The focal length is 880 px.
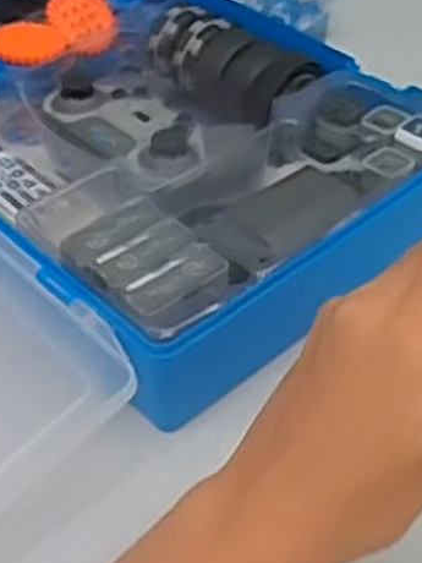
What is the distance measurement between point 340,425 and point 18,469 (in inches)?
7.25

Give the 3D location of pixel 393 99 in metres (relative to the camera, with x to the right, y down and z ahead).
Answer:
(0.111, -0.111, 0.544)

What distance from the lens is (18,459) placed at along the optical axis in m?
0.395

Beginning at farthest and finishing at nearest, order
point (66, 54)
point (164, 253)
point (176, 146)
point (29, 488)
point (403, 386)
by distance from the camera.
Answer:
point (66, 54) → point (176, 146) → point (164, 253) → point (29, 488) → point (403, 386)

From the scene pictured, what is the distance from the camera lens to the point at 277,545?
10.63 inches

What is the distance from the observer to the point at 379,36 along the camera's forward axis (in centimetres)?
74.4

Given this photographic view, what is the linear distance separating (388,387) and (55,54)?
1.358 ft

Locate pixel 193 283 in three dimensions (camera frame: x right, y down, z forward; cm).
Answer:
(-0.8, 0.1, 43.0)

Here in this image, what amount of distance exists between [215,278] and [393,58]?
370 millimetres

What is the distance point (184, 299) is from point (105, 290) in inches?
1.51

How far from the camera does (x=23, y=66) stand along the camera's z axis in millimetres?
578

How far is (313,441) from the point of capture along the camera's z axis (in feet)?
0.888

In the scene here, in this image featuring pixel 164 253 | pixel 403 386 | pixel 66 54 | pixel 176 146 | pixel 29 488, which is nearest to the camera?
pixel 403 386

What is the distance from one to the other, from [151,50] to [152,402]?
11.85 inches

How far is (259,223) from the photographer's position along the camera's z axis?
19.61 inches

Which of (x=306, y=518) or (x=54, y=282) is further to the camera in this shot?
(x=54, y=282)

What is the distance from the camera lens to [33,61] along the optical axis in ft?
1.926

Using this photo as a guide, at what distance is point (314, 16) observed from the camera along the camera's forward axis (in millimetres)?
711

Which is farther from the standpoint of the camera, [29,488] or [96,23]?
[96,23]

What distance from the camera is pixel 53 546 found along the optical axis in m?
0.411

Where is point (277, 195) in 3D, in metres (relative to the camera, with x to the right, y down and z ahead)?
(0.039, -0.051, 0.523)

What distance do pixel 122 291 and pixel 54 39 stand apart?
10.19 inches

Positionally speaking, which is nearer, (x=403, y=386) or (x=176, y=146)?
(x=403, y=386)
